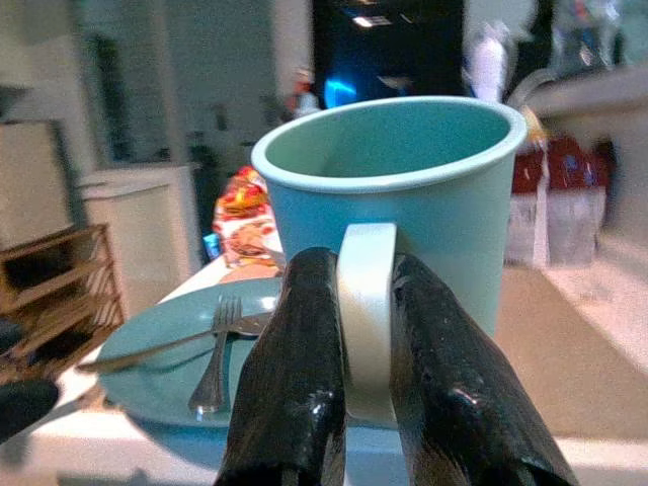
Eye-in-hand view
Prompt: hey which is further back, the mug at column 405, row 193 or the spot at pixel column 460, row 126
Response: That's the spot at pixel column 460, row 126.

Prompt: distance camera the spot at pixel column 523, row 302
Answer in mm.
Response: It's roughly 425 mm from the lens.

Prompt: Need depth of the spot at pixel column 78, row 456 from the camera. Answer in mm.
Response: 261 mm, roughly.

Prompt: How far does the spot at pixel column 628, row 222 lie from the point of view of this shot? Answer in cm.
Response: Estimated at 48.1 cm.

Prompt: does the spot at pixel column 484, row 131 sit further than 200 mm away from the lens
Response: No.

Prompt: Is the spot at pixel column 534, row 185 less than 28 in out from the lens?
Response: Yes.

